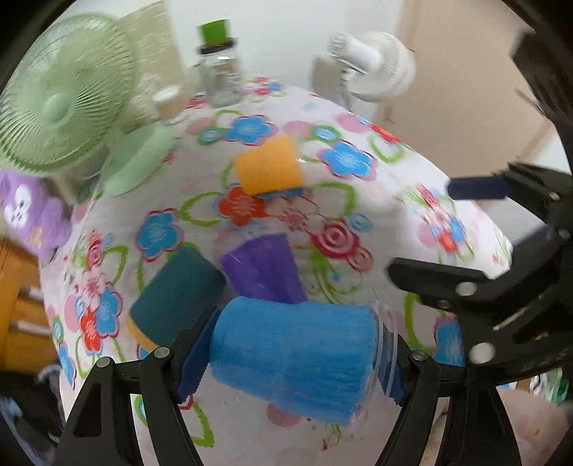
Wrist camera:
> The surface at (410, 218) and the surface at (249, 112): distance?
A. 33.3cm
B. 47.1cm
A
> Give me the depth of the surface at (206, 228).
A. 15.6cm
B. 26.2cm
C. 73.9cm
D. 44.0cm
B
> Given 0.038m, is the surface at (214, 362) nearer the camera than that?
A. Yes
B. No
B
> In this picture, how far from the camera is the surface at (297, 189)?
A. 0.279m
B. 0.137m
A
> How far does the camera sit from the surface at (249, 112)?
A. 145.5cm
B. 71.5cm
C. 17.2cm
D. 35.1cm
D
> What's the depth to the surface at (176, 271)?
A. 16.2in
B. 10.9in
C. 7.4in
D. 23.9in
C
